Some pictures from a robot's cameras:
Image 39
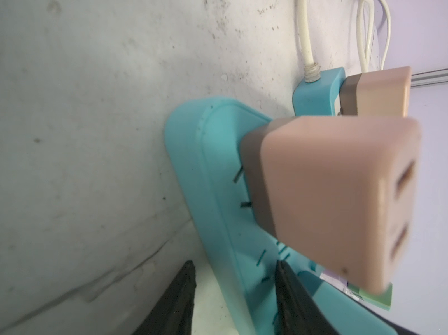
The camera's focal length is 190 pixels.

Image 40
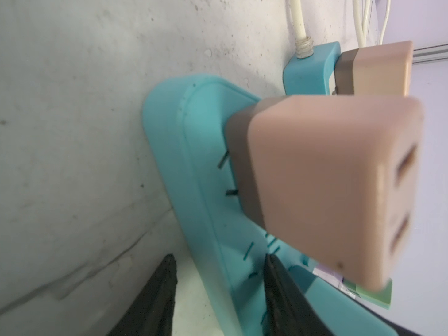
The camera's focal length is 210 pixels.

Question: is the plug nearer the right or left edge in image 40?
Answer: right

